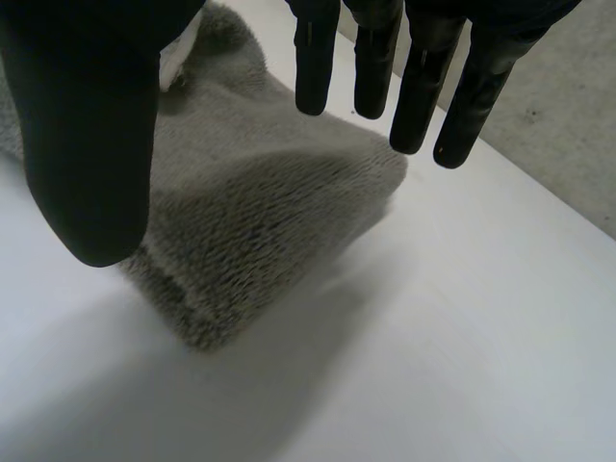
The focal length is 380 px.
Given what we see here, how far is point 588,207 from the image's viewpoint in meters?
0.590

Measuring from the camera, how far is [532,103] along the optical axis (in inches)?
23.54

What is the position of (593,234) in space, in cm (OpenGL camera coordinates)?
(42.6, -1.0, -55.4)

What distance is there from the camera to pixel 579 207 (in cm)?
59.7

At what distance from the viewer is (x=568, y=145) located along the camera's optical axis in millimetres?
585

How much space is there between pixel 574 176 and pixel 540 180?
46 mm

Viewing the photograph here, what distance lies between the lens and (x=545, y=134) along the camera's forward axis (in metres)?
0.599

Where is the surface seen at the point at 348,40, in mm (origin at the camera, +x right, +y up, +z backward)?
(86, 361, -728)

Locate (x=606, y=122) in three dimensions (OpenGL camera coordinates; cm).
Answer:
(44.2, 15.4, -54.9)

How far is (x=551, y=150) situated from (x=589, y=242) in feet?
0.532

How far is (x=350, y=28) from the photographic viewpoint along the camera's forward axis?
2.443ft

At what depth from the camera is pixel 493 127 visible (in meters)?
0.640

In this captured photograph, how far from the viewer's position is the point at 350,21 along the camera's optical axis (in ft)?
2.429

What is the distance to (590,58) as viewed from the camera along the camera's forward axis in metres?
0.541
